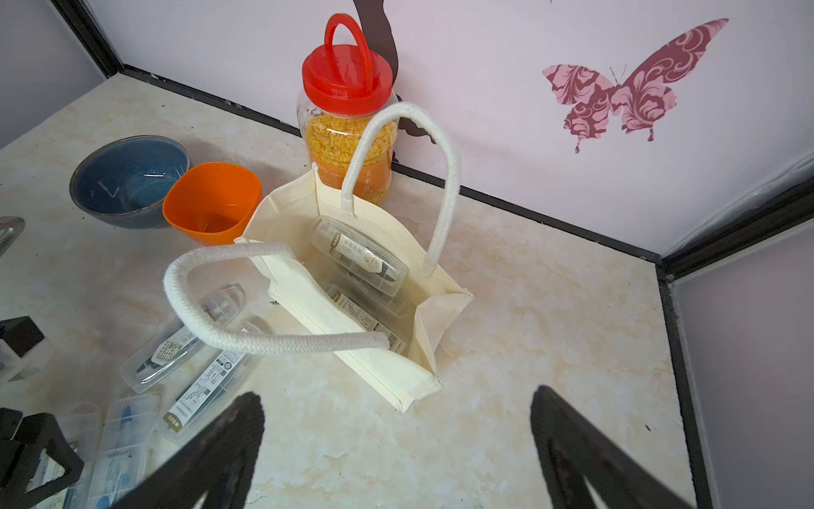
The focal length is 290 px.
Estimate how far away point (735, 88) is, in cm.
35.1
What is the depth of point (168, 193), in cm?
37.4
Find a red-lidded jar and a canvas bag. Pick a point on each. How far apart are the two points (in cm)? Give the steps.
Red-lidded jar: at (346, 73), depth ≈ 33.3 cm
Canvas bag: at (298, 269), depth ≈ 26.3 cm
Gap across the image ≈ 21.0 cm
Depth gap = 33.3 − 26.3 = 7.0 cm
Total distance = √(gap across the image² + depth gap²) = √(21.0² + 7.0²) = 22.1 cm
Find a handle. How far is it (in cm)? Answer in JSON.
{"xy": [405, 110], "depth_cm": 21.5}
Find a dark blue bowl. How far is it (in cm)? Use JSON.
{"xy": [123, 181], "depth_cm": 43.2}
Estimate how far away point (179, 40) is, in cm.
53.4
